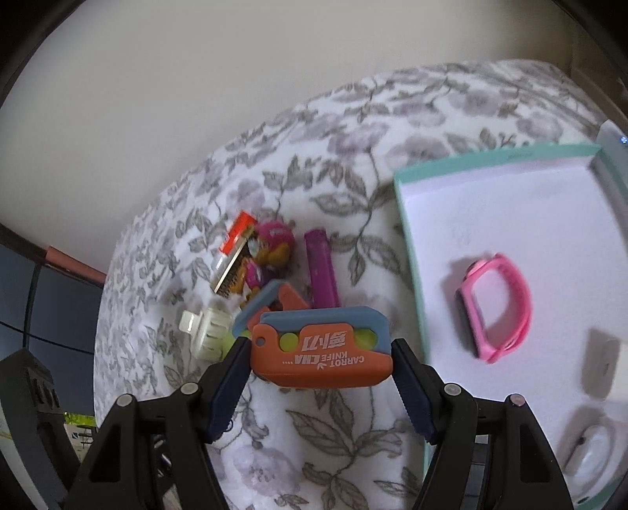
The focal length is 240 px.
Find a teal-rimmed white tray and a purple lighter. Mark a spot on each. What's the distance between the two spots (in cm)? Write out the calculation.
Teal-rimmed white tray: at (413, 250), depth ≈ 14.6 cm
Purple lighter: at (322, 271), depth ≈ 19.0 cm
Gap in the image plane ≈ 5.9 cm
Depth gap = 19.0 - 14.6 = 4.4 cm
Total distance = √(gap in the image plane² + depth gap²) = √(5.9² + 4.4²) = 7.4 cm
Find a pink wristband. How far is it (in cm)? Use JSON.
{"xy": [499, 310], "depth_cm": 12.4}
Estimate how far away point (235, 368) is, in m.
0.090
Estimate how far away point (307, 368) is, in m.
0.102
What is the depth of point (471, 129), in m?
0.170
